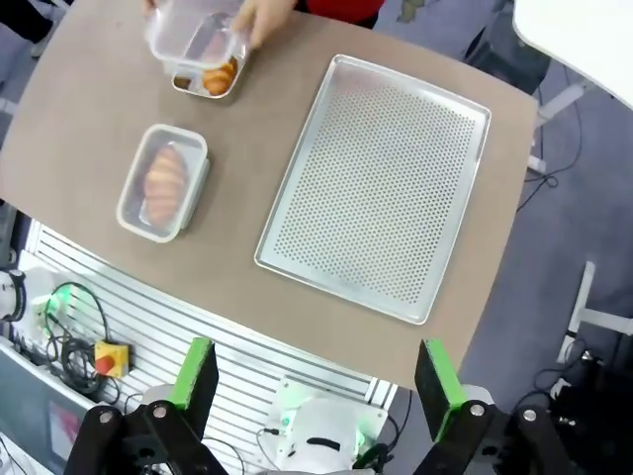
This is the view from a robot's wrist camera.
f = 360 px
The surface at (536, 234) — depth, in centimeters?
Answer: The camera is 141.8 cm from the surface at (536, 234).
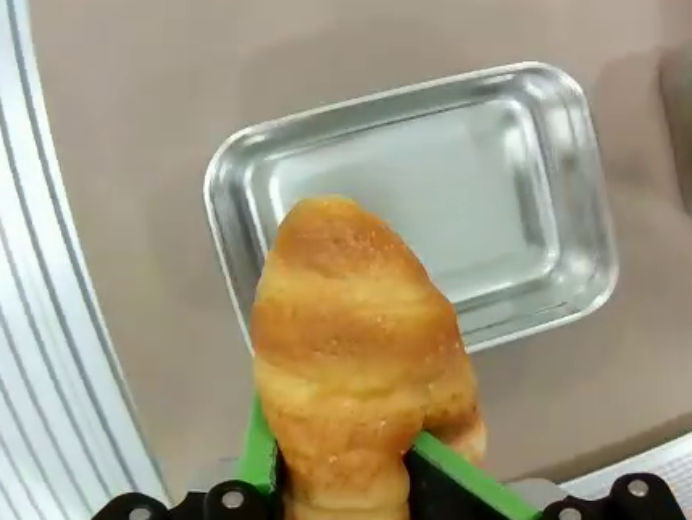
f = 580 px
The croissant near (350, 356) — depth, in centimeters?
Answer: The camera is 11.1 cm from the croissant near (350, 356).
